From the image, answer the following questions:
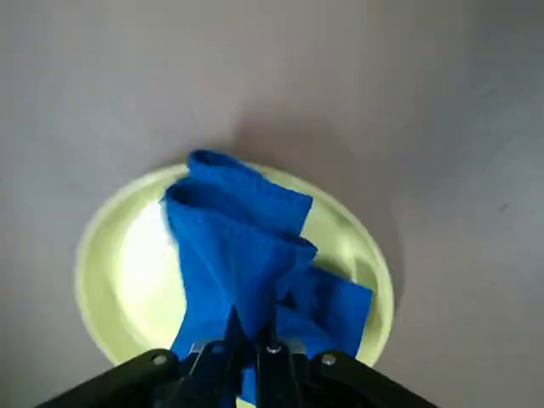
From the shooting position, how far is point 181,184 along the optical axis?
13.9 cm

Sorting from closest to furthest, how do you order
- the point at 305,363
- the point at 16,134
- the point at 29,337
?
1. the point at 305,363
2. the point at 16,134
3. the point at 29,337

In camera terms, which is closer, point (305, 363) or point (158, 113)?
point (305, 363)

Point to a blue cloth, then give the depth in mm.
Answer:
[246, 254], 132 mm

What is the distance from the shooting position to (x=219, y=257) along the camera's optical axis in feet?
0.425

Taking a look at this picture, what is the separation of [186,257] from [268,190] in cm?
4.5

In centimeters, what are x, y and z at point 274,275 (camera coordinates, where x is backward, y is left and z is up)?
(-13.4, 0.0, -2.9)

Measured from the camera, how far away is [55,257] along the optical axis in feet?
0.685

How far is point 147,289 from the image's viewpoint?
0.211 metres

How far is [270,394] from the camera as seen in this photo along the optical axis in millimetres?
79

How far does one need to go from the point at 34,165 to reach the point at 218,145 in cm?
10.8

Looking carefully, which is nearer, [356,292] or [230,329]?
[230,329]

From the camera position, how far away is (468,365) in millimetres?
221

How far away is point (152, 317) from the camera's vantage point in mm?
221

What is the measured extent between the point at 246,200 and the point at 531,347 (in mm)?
213

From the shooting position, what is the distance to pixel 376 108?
15.9cm

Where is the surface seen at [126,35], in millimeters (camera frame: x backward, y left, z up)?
(-154, 69, 81)

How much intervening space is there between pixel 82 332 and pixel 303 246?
0.620ft
